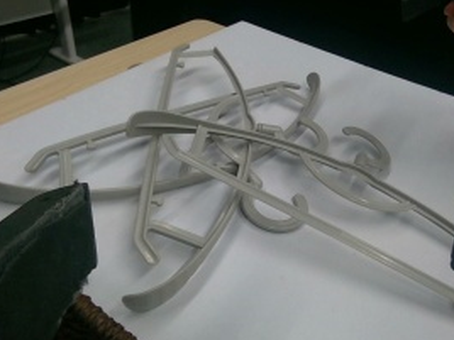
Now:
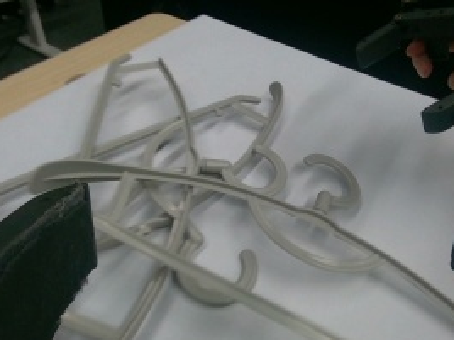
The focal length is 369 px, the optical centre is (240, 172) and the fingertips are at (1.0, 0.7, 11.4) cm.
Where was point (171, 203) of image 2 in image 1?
[237, 154]
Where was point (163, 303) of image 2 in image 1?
[233, 227]
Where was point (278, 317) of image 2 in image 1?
[333, 232]
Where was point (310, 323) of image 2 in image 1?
[361, 241]
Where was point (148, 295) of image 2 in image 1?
[222, 219]
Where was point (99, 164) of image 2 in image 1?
[180, 117]
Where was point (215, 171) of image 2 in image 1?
[270, 133]
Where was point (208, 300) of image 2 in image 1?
[269, 227]
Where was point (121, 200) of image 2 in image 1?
[198, 146]
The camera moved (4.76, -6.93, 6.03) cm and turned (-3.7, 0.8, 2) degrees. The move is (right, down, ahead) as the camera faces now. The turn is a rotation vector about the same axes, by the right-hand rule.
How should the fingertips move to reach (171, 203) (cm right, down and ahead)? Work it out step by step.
In image 1: (237, 154)
Lens distortion: small
Corrected for the turn = (237, 154) rotated by (3.7, -0.8, -2) degrees = (231, 130)
Disparity in y = 130 - 203 = -73 px
Pixels from centre = 130 - 172 = -42 px
Depth = (focal length × move down - pixels from centre × move ahead) / disparity = (369 × (-6.93) - (-42) × 6.03) / (-73) = (-2557.17 - (-253.26)) / (-73) = -2303.91 / (-73) = 31.6 cm
Right of the camera = (x - centre x) × depth / focal length = (171 - 240) × 31.6 / 369 = -5.9 cm
Down from the camera = (y - centre y) × depth / focal length = (203 - 172) × 31.6 / 369 = 2.7 cm
Offset = (right, down, depth) - fingertips = (-5.9, 2.7, 31.6) - (1.0, 0.7, 11.4) = (-6.9, 2.0, 20.2) cm
Between the fingers? no
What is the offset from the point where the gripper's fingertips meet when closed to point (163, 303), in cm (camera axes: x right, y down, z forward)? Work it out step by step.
In image 1: (233, 227)
Lens distortion: small
Corrected for the turn = (233, 227) rotated by (3.7, -0.8, -2) degrees = (229, 203)
Disparity in y = 203 - 303 = -100 px
Pixels from centre = 203 - 172 = 31 px
Depth = (focal length × move down - pixels from centre × move ahead) / disparity = (369 × (-6.93) - 31 × 6.03) / (-100) = (-2557.17 - 186.93) / (-100) = -2744.1 / (-100) = 27.4 cm
Right of the camera = (x - centre x) × depth / focal length = (163 - 240) × 27.4 / 369 = -5.7 cm
Down from the camera = (y - centre y) × depth / focal length = (303 - 172) × 27.4 / 369 = 9.7 cm
Offset = (right, down, depth) - fingertips = (-5.7, 9.7, 27.4) - (1.0, 0.7, 11.4) = (-6.7, 9.0, 16.0) cm
Between the fingers? no
